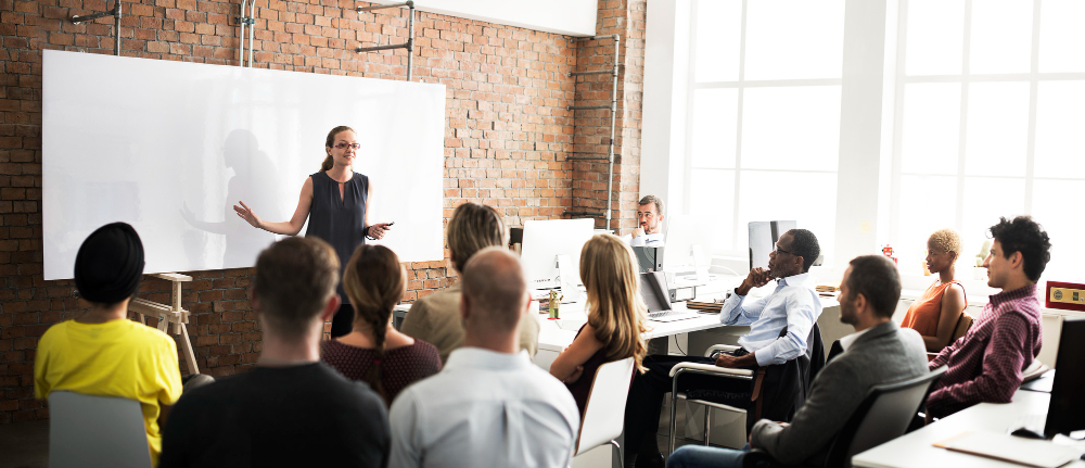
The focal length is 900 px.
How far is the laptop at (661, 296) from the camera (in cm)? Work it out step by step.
Endpoints: (647, 314), (698, 314)
Real span ≈ 29.3 cm
Apparent span = 698 − 647 = 51 px
Depth = focal length × real span / apparent span = 900 × 29.3 / 51 = 517.1 cm
